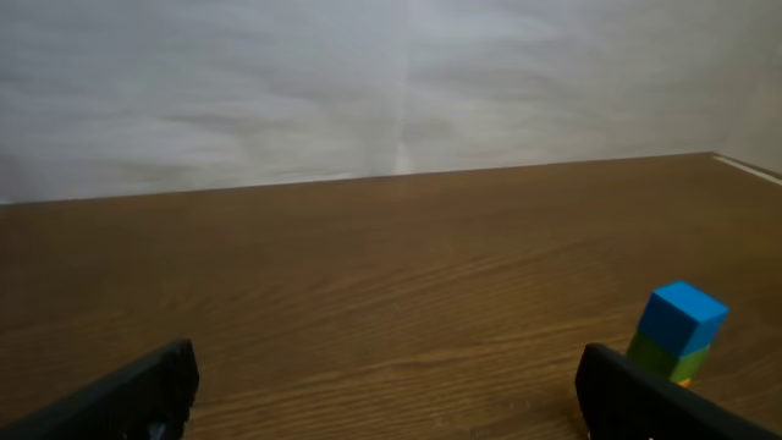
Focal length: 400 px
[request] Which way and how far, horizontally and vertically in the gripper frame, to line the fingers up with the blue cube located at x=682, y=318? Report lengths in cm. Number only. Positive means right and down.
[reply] (16.0, 7.1)
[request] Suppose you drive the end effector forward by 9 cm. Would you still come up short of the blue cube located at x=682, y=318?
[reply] yep
